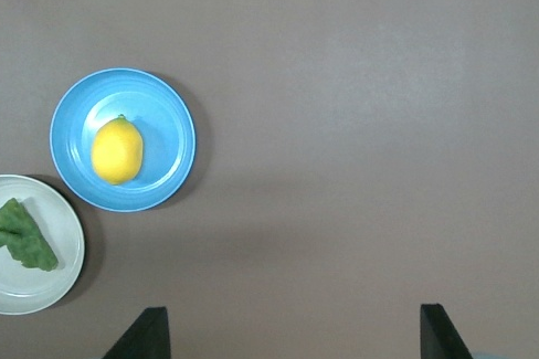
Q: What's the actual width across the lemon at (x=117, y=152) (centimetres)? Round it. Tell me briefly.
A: Looks like 6 cm.
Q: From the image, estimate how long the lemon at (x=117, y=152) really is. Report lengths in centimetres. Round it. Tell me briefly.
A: Maybe 9 cm.
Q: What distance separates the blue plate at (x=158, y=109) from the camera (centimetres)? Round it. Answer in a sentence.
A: It's about 60 cm away.
